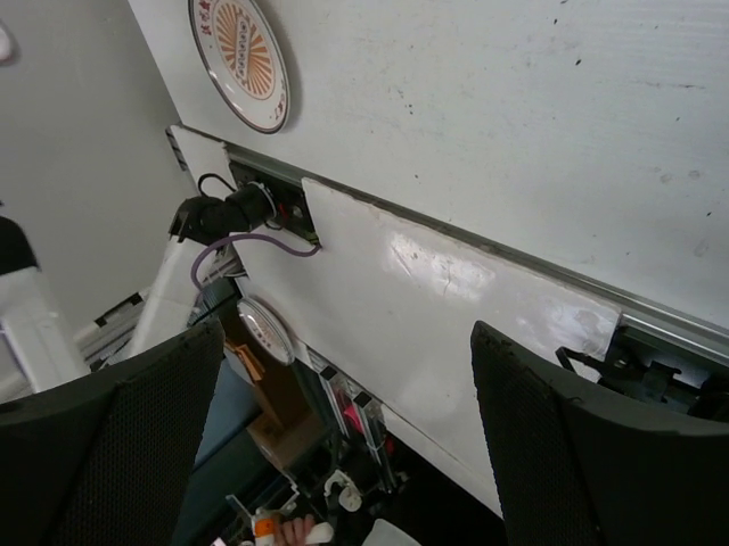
pixel 410,336 → pixel 480,488 length (cm): 35.7
estimated depth of pixel 480,488 (cm): 78.8
camera range to pixel 543,115 (cm): 30.9
pixel 265,441 depth from viewpoint (cm): 415.7
depth of pixel 164,76 (cm): 73.5
farther item, pixel 410,336 vs pixel 600,48: pixel 410,336
camera depth of pixel 125,441 (cm): 8.9
